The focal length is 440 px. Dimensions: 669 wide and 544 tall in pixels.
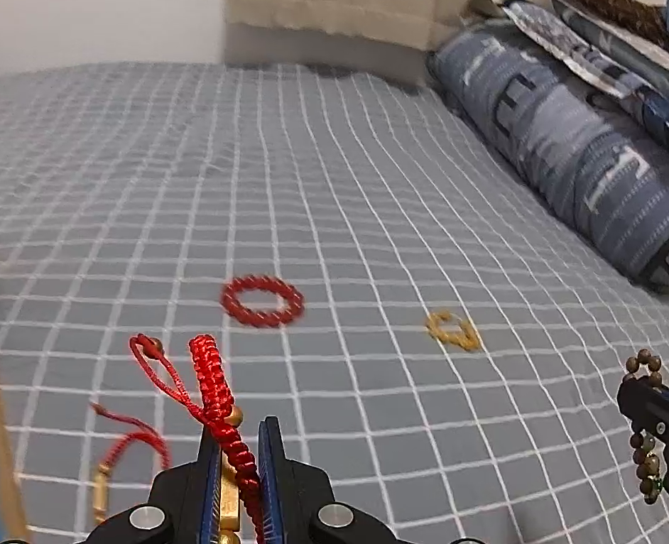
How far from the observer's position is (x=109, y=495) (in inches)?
8.66

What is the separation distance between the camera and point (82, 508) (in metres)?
0.207

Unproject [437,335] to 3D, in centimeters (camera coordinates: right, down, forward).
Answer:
(10.1, 5.8, 41.2)

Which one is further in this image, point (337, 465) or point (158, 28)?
point (158, 28)

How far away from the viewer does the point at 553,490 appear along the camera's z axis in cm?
29.3

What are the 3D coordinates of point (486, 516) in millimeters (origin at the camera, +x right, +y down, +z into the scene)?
(118, 166, 265)

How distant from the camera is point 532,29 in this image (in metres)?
0.838

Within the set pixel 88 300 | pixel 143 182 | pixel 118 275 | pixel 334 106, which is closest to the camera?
pixel 88 300

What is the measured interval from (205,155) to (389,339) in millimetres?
483

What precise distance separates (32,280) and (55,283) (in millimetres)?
28

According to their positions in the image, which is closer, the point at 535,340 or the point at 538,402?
the point at 538,402

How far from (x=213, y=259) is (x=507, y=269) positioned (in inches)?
14.97

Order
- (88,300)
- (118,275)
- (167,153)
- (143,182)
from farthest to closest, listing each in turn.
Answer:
(167,153), (143,182), (118,275), (88,300)

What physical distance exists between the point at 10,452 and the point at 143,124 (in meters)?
0.740

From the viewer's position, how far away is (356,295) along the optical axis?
0.444m

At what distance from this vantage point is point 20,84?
864mm

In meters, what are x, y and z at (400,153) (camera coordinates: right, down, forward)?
(0.144, -0.246, 0.879)

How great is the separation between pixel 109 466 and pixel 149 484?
3.0 centimetres

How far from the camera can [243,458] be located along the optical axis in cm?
10.5

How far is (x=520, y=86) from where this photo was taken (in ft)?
2.802

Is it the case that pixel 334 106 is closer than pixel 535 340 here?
No

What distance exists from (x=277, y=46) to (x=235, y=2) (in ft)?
0.689

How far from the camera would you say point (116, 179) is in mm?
589
